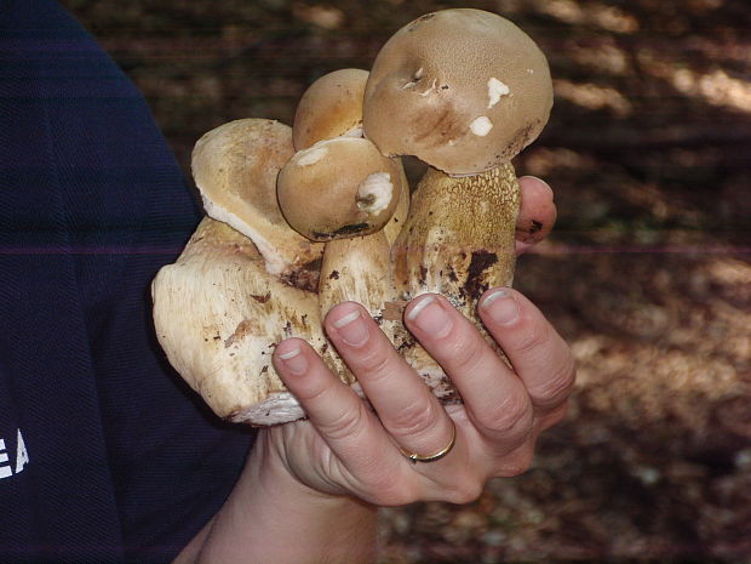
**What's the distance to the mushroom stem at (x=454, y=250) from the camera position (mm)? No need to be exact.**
393 mm

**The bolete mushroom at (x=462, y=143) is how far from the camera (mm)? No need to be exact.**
372 mm

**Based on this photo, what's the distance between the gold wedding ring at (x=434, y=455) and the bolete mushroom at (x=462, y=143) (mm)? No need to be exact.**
122 mm

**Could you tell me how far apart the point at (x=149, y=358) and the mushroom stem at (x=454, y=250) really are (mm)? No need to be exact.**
164 mm

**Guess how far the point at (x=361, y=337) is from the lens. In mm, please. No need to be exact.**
381 mm

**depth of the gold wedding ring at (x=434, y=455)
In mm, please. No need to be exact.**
421 mm

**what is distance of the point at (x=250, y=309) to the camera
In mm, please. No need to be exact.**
403 mm

